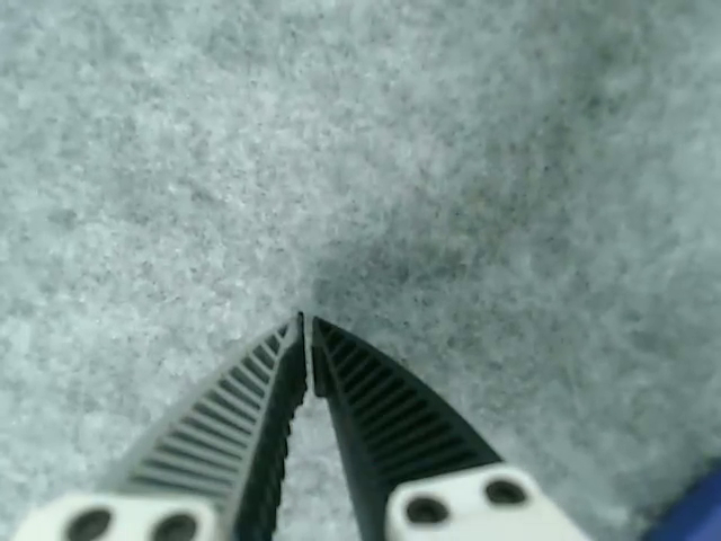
(1) how far away is the point at <30, 409> from the camera in this shot
A. 4.9 inches
B. 3.1 inches
Solution: A. 4.9 inches
(2) How far is the point at <145, 179> from me, looking through this camera?
A. 23.3 inches
B. 13.5 inches
C. 7.8 inches
D. 4.5 inches
Solution: D. 4.5 inches
(3) Measure the straight-line distance from the point at <214, 331> to the point at <21, 418>.
A. 0.6 inches
B. 2.1 inches
C. 1.1 inches
Solution: B. 2.1 inches
(4) What's the camera's distance to the point at <412, 73>?
A. 2.1 inches
B. 1.1 inches
C. 4.2 inches
Solution: C. 4.2 inches
(5) The point at <83, 58> — depth?
A. 4.2 inches
B. 2.2 inches
Solution: A. 4.2 inches
(6) What distance separates the point at <214, 331> from the camera?
A. 10.3 inches
B. 4.8 inches
C. 22.4 inches
Solution: B. 4.8 inches
(7) Straight-line distance, the point at <145, 179> to the point at <83, 58>?
A. 1.1 inches
B. 5.1 inches
C. 2.3 inches
D. 0.5 inches
Solution: A. 1.1 inches
(8) So how far is the point at <412, 73> from the point at <475, 268>?
A. 1.2 inches
B. 1.8 inches
Solution: B. 1.8 inches
